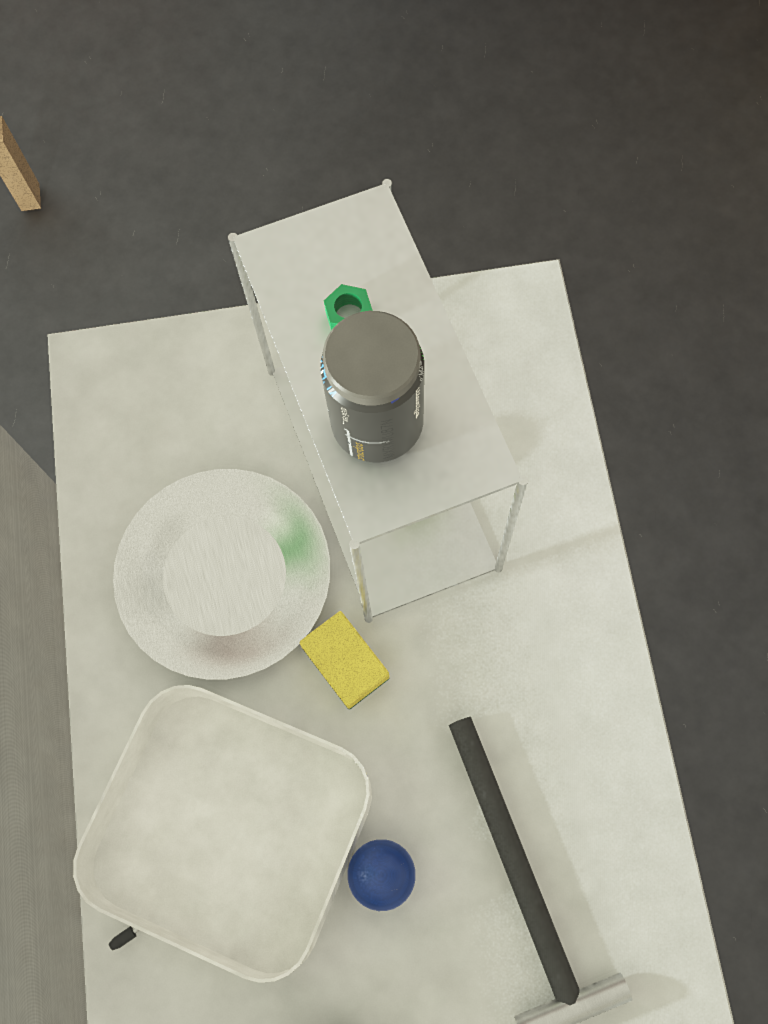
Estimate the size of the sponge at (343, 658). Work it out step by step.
Physical size ≈ 8.9 cm
Endpoints: (319, 626), (370, 693)
Apparent size = √((370 - 319)² + (693 - 626)²) = 84 px
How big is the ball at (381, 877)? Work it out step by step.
Physical size ≈ 6.5 cm
Endpoints: (381, 839), (381, 910)
Apparent size = 910 - 839 = 71 px
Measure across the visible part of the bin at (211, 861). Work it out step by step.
Physical size ≈ 23.3 cm
Endpoints: (173, 945), (277, 720)
Apparent size = √((277 - 173)² + (945 - 720)²) = 248 px
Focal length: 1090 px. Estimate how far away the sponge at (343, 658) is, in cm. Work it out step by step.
Depth = focal length · physical size / apparent size = 1090 · 8.9 / 84 = 115.5 cm
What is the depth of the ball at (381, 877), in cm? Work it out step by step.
Depth = focal length · physical size / apparent size = 1090 · 6.5 / 71 = 99.8 cm
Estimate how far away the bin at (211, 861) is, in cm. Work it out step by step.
Depth = focal length · physical size / apparent size = 1090 · 23.3 / 248 = 102.4 cm
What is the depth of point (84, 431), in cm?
124.8
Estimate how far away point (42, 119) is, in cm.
227.1
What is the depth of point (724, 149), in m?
2.202
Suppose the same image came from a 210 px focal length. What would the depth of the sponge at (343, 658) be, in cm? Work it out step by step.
Depth = focal length · physical size / apparent size = 210 · 8.9 / 84 = 22.2 cm
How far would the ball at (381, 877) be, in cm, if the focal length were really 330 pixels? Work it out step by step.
Depth = focal length · physical size / apparent size = 330 · 6.5 / 71 = 30.2 cm
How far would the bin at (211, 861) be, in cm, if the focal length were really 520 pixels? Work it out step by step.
Depth = focal length · physical size / apparent size = 520 · 23.3 / 248 = 48.9 cm
